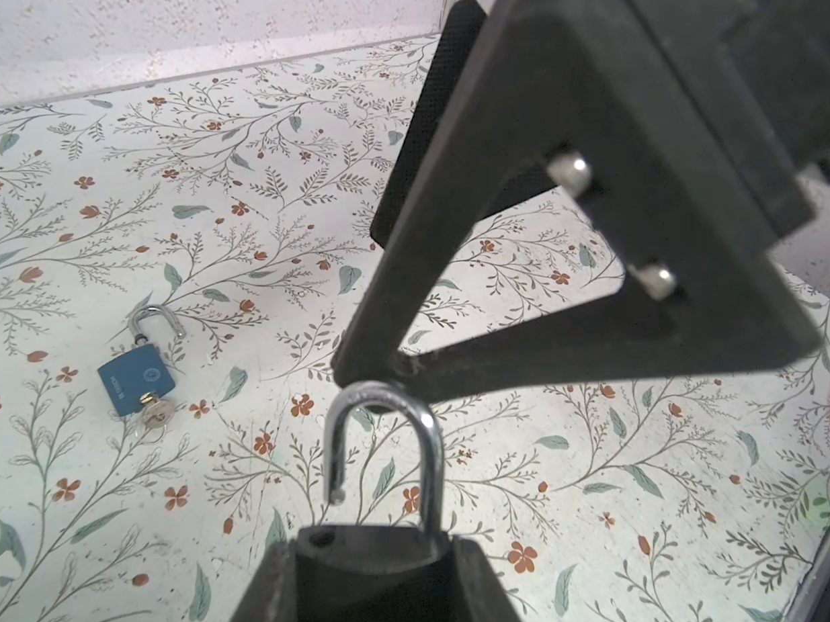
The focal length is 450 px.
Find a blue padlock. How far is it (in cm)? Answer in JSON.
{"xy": [136, 374], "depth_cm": 30.0}
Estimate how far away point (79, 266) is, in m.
0.362
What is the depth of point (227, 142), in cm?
48.7
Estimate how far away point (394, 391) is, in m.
0.099
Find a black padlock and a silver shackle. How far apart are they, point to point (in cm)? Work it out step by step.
Black padlock: pixel (373, 575), depth ≈ 8.6 cm
Silver shackle: pixel (364, 393), depth ≈ 9.9 cm
Difference across the image ≈ 3.0 cm
Depth difference = 9.9 − 8.6 = 1.3 cm
Straight-line distance = √(difference across the image² + depth difference²) = √(3.0² + 1.3²) = 3.3 cm
